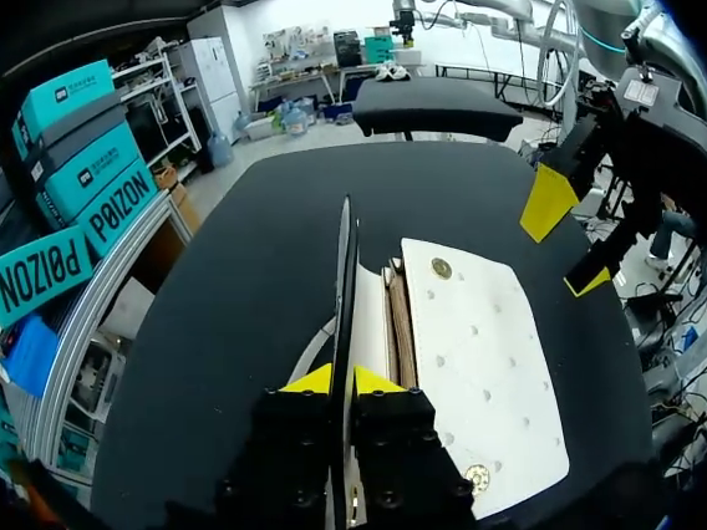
Prompt: Judge whether point (189,315) lies more than 0.61 m away from the camera.
A: Yes
B: No
Response: B

Prompt: Judge whether point (390,163) lies more than 1 m away from the camera.
A: Yes
B: No
Response: B

Prompt: Judge whether point (168,137) lies more than 1.9 m away from the camera.
A: Yes
B: No
Response: A

